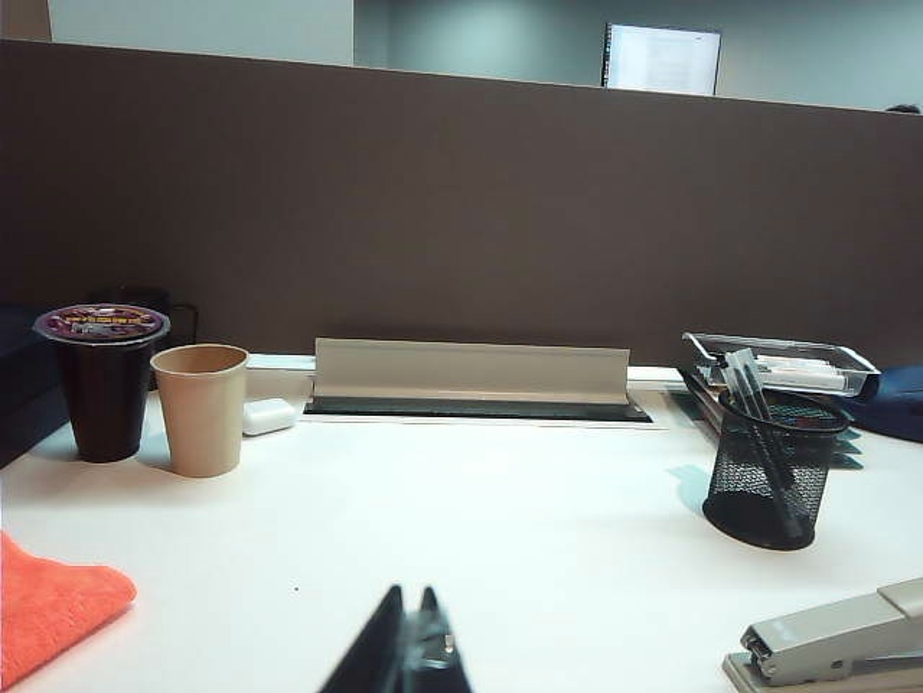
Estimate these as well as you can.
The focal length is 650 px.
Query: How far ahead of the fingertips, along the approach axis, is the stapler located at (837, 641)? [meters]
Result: Estimated 0.164 meters.
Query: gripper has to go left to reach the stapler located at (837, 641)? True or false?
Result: false
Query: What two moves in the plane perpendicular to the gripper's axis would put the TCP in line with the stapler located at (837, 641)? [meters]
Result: The gripper should go 0.198 meters to the right and 0.222 meters down.
